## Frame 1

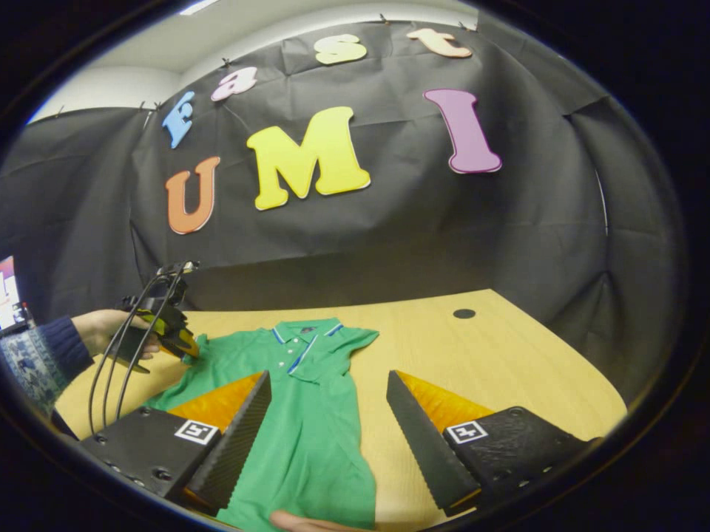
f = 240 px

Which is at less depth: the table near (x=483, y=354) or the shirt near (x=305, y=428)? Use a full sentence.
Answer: Of the table near (x=483, y=354) and the shirt near (x=305, y=428), the shallower in depth is the shirt.
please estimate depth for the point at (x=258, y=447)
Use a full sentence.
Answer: In this image, the depth of the point at (x=258, y=447) is roughly 189 millimetres.
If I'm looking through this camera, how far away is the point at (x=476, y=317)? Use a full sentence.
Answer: Seen from the camera, the point at (x=476, y=317) lies at a depth of 461 millimetres.
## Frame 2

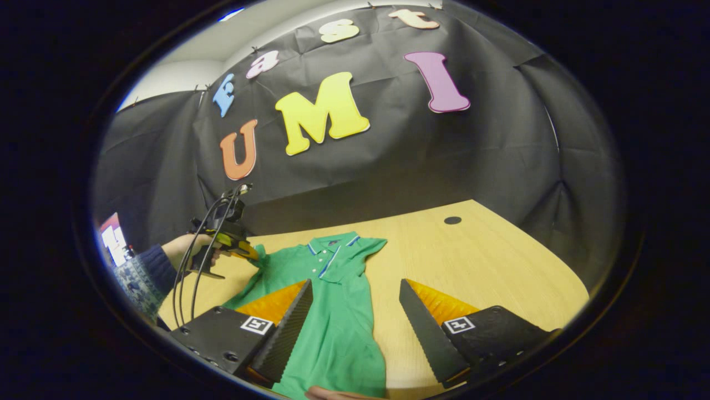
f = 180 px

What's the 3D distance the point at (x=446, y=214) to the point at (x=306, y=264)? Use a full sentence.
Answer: Between the point at (x=446, y=214) and the point at (x=306, y=264), the distance is 450 millimetres.
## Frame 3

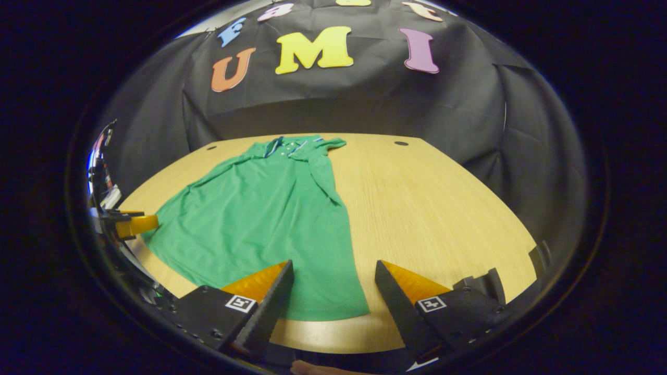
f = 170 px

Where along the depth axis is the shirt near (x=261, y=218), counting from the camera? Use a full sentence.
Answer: From where the picture was taken, the shirt near (x=261, y=218) is about 229 millimetres away.
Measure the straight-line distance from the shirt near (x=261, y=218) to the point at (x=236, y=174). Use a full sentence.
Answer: Measured point to point, the shirt near (x=261, y=218) and the point at (x=236, y=174) are 184 millimetres apart.
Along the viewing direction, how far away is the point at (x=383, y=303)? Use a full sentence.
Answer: The distance from the camera to the point at (x=383, y=303) is 123 millimetres.
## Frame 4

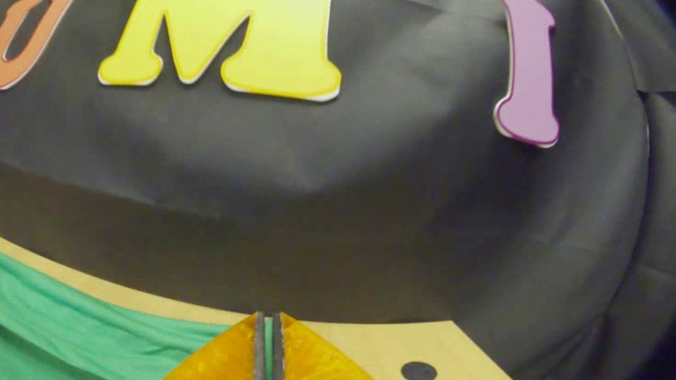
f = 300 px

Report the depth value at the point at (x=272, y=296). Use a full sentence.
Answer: Relative to the camera, the point at (x=272, y=296) sits at a depth of 366 millimetres.
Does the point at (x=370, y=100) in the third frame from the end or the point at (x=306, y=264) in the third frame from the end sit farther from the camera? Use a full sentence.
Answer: Ranking the point at (x=370, y=100) in the third frame from the end and the point at (x=306, y=264) in the third frame from the end by depth, the farther comes out as the point at (x=370, y=100) in the third frame from the end.
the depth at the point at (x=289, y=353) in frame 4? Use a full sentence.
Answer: The depth at the point at (x=289, y=353) in frame 4 is 98 millimetres.
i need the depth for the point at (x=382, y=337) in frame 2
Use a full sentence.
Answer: The range from the camera to the point at (x=382, y=337) in frame 2 is 185 millimetres.
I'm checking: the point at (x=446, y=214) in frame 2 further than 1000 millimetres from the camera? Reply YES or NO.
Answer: NO
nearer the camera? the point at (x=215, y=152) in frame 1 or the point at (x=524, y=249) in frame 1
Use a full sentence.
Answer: Comparing how far the point at (x=215, y=152) in frame 1 and the point at (x=524, y=249) in frame 1 are from the camera, the nearer is the point at (x=524, y=249) in frame 1.
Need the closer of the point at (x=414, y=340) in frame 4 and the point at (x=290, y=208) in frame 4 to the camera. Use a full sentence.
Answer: Measured from the camera, the closer of the point at (x=414, y=340) in frame 4 and the point at (x=290, y=208) in frame 4 is the point at (x=290, y=208) in frame 4.
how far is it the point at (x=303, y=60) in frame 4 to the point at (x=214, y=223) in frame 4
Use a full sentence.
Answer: The point at (x=303, y=60) in frame 4 and the point at (x=214, y=223) in frame 4 are 250 millimetres apart.
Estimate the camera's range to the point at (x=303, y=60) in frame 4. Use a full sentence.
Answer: The z-distance from the camera to the point at (x=303, y=60) in frame 4 is 324 millimetres.
